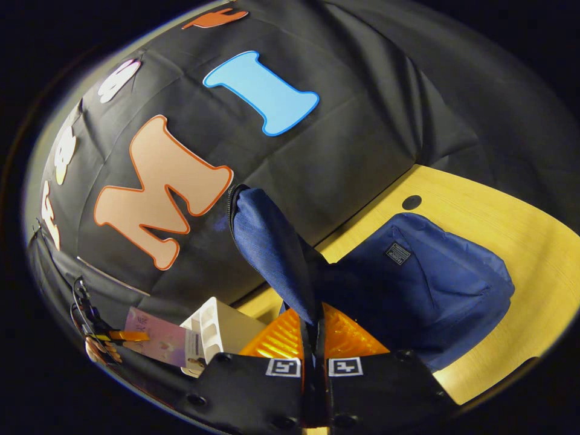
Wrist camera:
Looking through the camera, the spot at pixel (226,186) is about thirty-eight centimetres away.
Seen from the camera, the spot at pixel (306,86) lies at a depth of thirty-two centimetres.
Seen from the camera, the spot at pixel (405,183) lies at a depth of forty-four centimetres.
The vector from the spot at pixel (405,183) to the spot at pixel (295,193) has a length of thirty centimetres.
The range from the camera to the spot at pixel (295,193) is forty-one centimetres.
